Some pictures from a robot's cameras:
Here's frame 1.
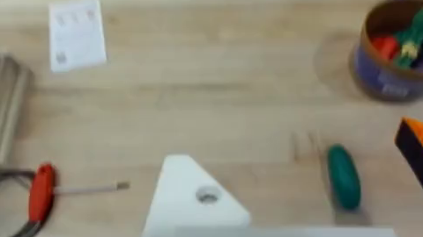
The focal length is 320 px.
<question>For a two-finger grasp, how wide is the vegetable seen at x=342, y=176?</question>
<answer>3.6 centimeters</answer>
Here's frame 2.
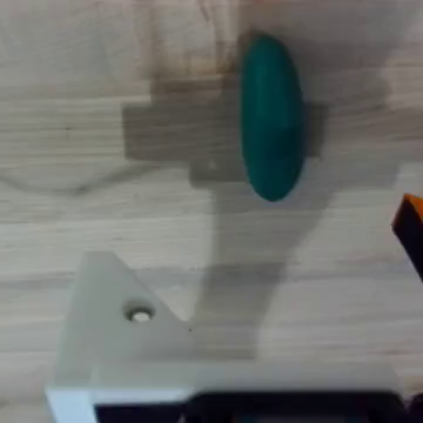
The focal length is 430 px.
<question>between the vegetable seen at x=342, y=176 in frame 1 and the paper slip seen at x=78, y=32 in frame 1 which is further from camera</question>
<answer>The paper slip sits farther back.</answer>
